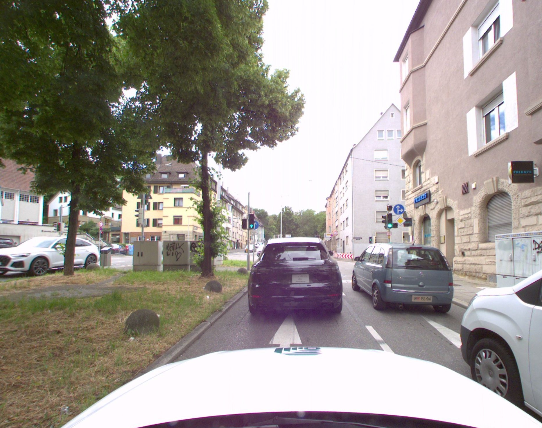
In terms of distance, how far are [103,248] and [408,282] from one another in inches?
516

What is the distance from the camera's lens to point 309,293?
5.09 meters

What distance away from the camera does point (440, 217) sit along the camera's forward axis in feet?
43.9

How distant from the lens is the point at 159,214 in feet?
173

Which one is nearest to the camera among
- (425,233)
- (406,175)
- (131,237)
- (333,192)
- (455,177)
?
(455,177)

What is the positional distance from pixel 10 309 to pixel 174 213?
1797 inches

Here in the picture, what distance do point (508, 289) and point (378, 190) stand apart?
35.5 meters

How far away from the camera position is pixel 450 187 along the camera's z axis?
1221cm

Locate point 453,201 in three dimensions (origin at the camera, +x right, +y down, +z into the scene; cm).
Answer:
(811, -54, 1192)

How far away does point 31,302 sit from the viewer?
18.0 feet

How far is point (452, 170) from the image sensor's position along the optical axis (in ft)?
39.7

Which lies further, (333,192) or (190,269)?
(333,192)

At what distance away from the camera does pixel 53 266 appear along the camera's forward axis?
1298cm

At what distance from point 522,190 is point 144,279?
12312mm

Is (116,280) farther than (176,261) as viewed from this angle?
No

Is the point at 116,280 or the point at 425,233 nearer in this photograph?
the point at 116,280

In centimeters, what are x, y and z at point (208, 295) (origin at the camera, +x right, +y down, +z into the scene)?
(-158, 210, 730)

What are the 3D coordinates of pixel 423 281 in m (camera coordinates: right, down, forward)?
(3.33, 1.44, 5.73)

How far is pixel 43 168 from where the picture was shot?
9579mm

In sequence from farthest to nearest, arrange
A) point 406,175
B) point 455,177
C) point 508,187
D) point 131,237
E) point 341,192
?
point 131,237
point 341,192
point 406,175
point 455,177
point 508,187

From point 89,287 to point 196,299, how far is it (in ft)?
13.5

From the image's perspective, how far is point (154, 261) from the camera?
1290 centimetres

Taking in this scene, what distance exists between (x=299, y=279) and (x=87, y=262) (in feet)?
45.1
